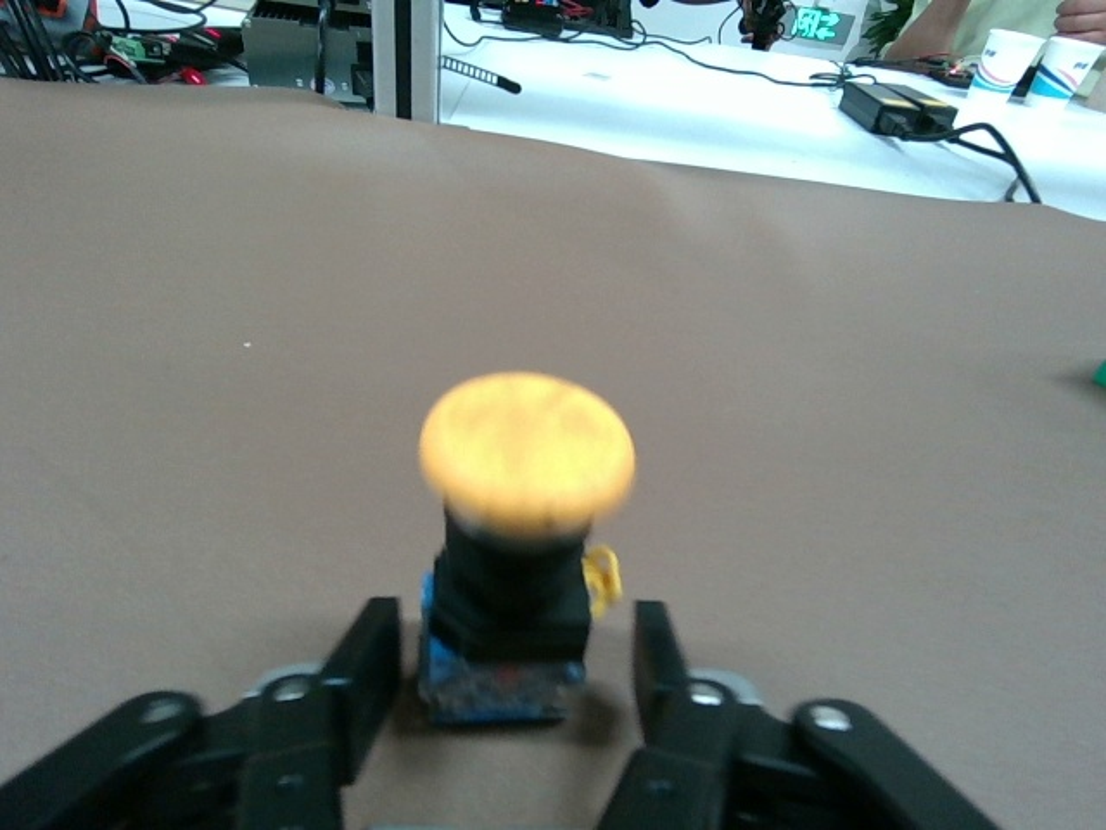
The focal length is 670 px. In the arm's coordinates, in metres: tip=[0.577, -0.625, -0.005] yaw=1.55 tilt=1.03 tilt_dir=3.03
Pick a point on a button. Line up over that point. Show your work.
Button: at (524, 469)
Where the gripper would land: (516, 675)
Error right in the image ≈ -0.005 m
Error up in the image ≈ -0.009 m, ignoring height (the point only appears above the landing spot because of the viewpoint)
Image right, in the arm's axes = (cos(yaw), sin(yaw)) = (cos(1.55), sin(1.55)) = (0.021, 1.000)
Image up, in the arm's axes = (-sin(yaw), cos(yaw)) = (-1.000, 0.021)
Move = error right × image right + error up × image up = -0.005 × (0.021, 1.000) + (-0.009) × (-1.000, 0.021) = (0.009, -0.005) m
New position = tip + move = (0.577, -0.625) + (0.009, -0.005) = (0.586, -0.630) m
Distance to move = √(0.009² + (-0.005)²) = 0.010 m
Lined up before the move (within 0.02 m)? 0.010 < 0.02, so yes
